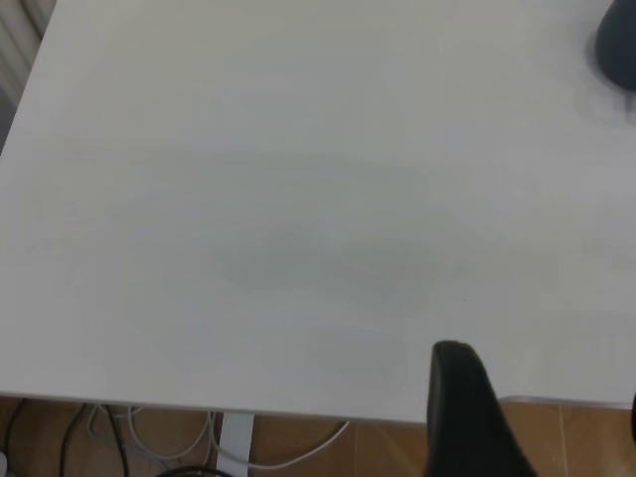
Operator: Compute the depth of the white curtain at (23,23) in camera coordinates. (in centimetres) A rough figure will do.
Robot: 65 centimeters
